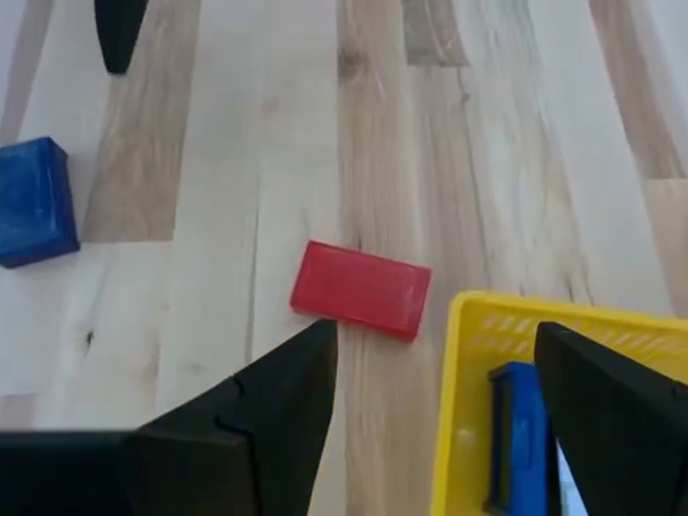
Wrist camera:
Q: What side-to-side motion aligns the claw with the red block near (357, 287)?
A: 29 millimeters to the left.
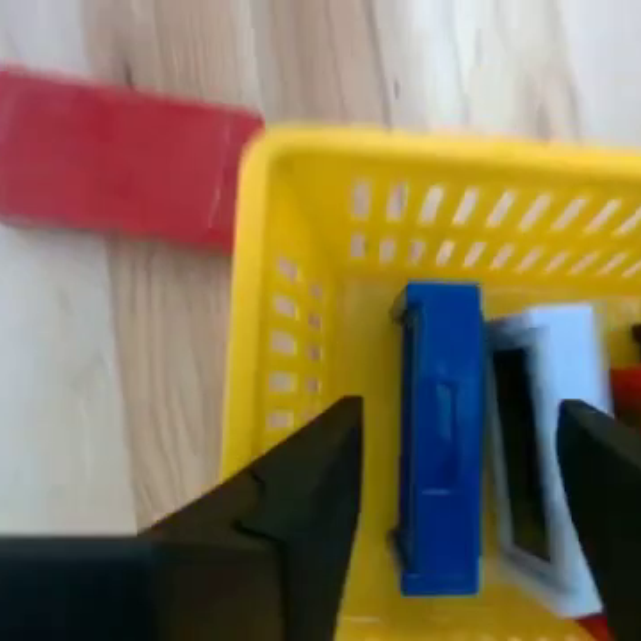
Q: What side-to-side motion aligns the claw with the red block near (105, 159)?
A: 81 millimeters to the left.
